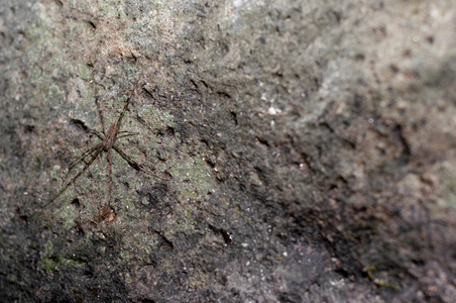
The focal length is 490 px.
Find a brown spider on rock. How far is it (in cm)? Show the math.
Location: (108, 148)
Edge pixels: (49, 202), (141, 73)
Size in pixels = sqrt((141 - 49)^2 + (202 - 73)^2) = 158 px
Actual size ≈ 5.2 cm
Depth = focal length * actual size / size in pixels = 490 * 5.2 / 158 = 16.1 cm
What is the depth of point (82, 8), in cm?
16.8
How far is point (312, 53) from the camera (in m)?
0.141
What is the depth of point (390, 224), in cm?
13.7
